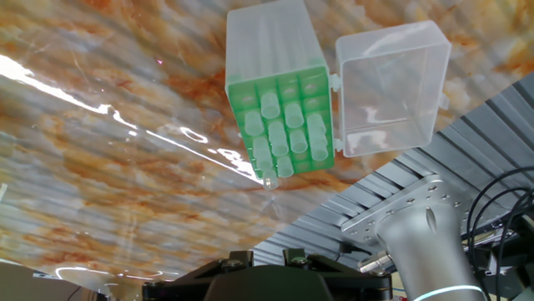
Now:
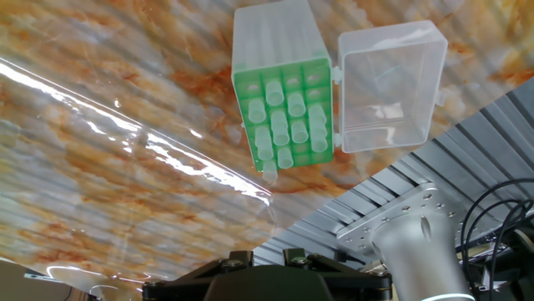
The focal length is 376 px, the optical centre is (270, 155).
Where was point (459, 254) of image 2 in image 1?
[465, 242]
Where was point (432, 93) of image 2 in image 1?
[436, 96]
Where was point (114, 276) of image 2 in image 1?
[121, 274]
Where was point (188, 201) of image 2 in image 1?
[191, 201]
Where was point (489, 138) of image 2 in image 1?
[495, 129]
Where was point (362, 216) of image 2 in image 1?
[366, 208]
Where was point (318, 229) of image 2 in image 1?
[322, 223]
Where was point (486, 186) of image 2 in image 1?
[493, 176]
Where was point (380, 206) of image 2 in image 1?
[385, 198]
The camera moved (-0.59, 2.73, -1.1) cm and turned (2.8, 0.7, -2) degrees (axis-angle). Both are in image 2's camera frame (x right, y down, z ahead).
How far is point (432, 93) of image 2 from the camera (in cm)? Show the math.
Same point in image 1: (436, 96)
Lens distortion: small
Without the rotation = (436, 96) rotated by (-2.8, -0.7, 2) degrees = (431, 121)
Shift in y = 121 - 93 = 28 px
Pixels from centre = 121 - 155 = -34 px
Depth = (focal length * move down - pixels from centre * move ahead) / shift = (376 * 2.73 - (-34) * (-1.1)) / 28 = (1026.48 - 37.4) / 28 = 989.08 / 28 = 35.3 cm
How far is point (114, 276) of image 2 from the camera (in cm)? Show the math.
Same point in image 1: (121, 274)
Lens distortion: small
Without the rotation = (121, 274) rotated by (-2.8, -0.7, 2) degrees = (109, 290)
Shift in y = 290 - 276 = 14 px
Pixels from centre = 290 - 155 = 135 px
Depth = (focal length * move down - pixels from centre * move ahead) / shift = (376 * 2.73 - 135 * (-1.1)) / 14 = (1026.48 - (-148.5)) / 14 = 1174.98 / 14 = 83.9 cm
